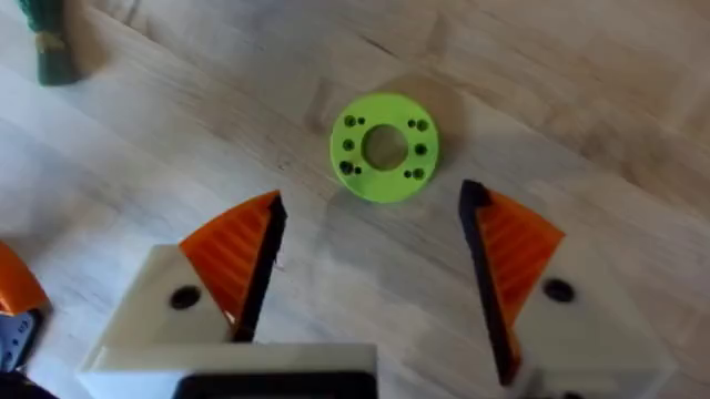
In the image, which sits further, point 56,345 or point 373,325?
point 56,345

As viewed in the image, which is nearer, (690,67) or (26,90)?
(690,67)

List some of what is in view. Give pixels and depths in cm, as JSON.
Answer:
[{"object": "dark-green vegetable", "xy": [48, 45], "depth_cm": 35.6}, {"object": "lime-green disc", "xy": [385, 146], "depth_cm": 33.4}]

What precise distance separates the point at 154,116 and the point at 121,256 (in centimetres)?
13.5

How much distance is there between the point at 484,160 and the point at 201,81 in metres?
0.25

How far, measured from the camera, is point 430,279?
34.3cm

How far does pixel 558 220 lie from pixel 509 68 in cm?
12.9

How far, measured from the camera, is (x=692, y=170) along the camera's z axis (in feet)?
1.02

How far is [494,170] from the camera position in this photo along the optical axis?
13.01 inches

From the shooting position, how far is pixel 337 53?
1.123 feet

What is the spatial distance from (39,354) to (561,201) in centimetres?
50.6

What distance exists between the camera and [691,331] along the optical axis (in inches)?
12.57

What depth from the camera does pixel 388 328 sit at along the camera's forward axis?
35.0 centimetres

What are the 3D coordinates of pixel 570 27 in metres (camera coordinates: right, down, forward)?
(0.165, -0.131, 0.318)

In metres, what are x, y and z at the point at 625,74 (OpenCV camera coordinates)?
(0.206, -0.092, 0.314)

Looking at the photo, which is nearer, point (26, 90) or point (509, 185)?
point (509, 185)

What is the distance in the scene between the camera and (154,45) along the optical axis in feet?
1.19

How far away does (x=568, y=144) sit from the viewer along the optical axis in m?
0.32
